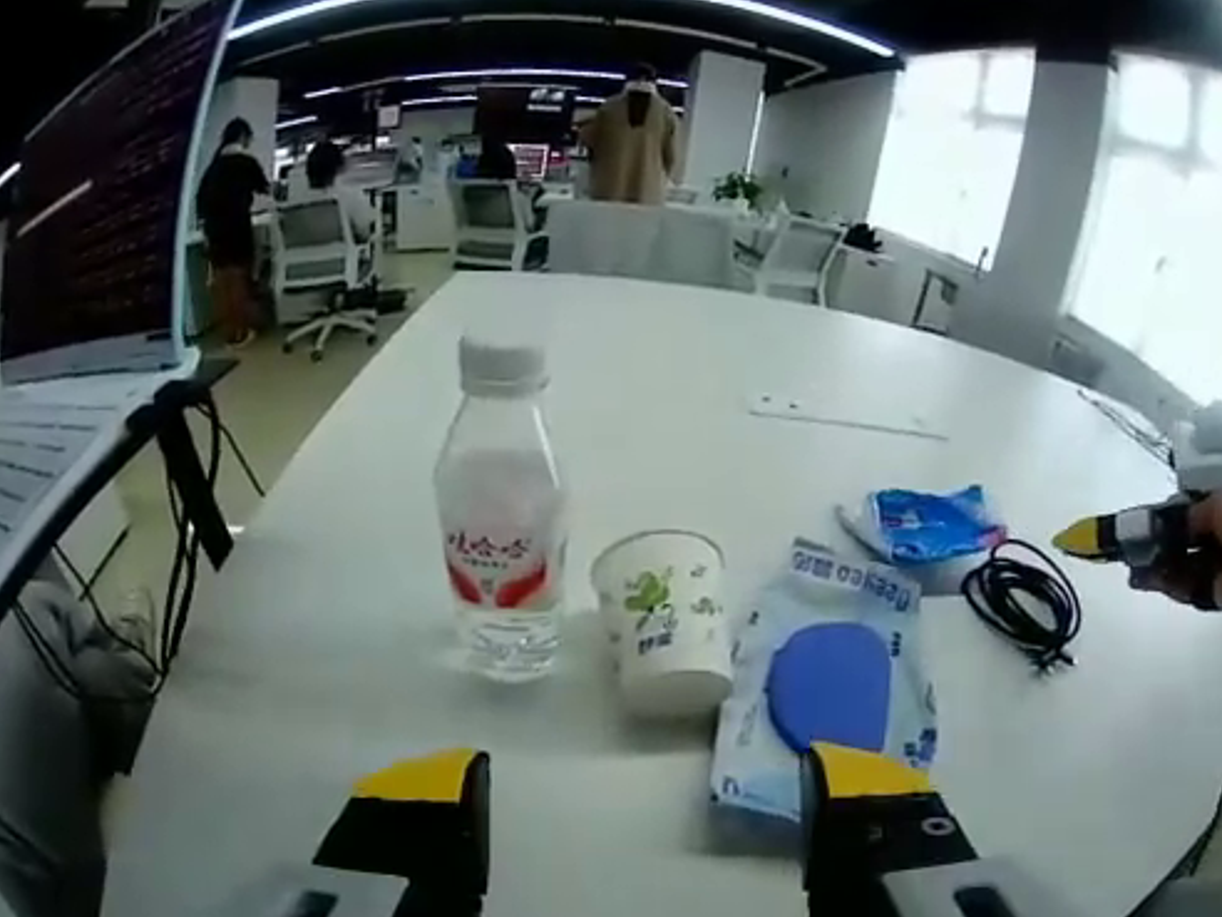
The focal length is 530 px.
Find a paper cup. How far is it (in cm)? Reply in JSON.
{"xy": [664, 620], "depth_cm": 23.6}
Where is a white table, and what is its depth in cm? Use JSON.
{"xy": [632, 381], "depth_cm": 57.1}
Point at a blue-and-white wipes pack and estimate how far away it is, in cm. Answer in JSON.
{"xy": [823, 692], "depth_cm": 26.3}
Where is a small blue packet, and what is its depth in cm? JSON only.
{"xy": [922, 523], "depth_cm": 37.3}
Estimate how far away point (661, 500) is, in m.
0.400
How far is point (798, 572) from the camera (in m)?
0.333
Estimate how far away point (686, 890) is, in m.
0.184
